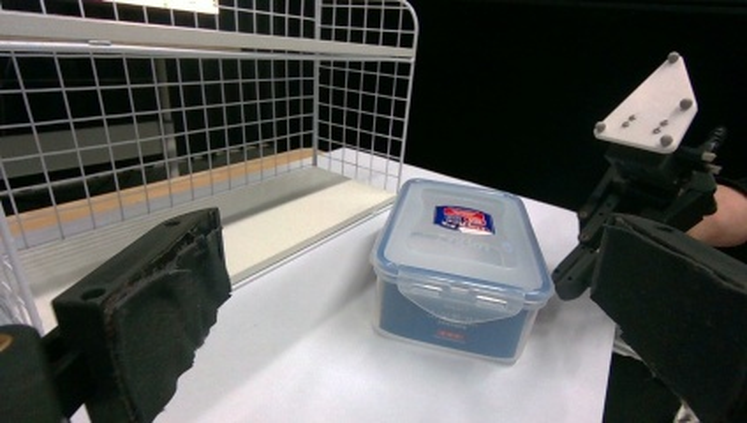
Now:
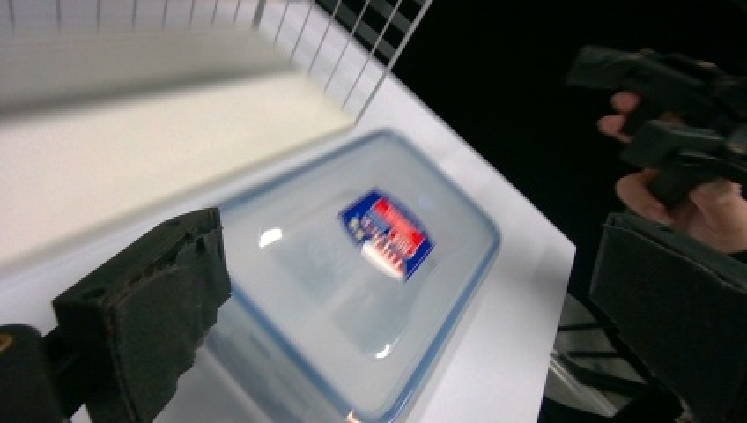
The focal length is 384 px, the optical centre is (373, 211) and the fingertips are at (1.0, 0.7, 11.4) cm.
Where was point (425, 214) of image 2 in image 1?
[472, 204]
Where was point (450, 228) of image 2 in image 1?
[490, 205]
